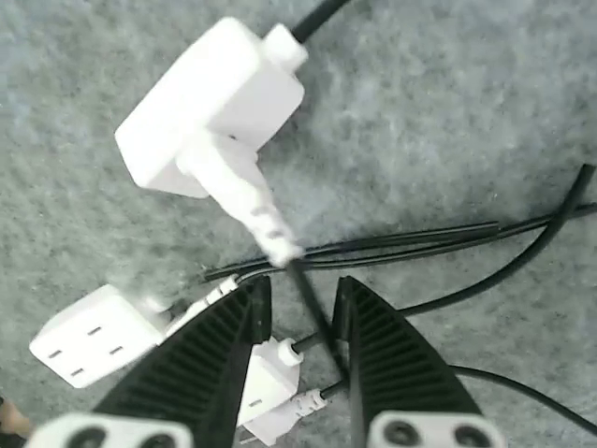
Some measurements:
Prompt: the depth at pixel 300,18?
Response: about 12.3 cm

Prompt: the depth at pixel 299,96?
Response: about 11.3 cm

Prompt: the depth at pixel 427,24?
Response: about 12.0 cm

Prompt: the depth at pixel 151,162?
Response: about 11.4 cm

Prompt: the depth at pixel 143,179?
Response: about 11.6 cm

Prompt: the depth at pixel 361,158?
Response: about 14.1 cm

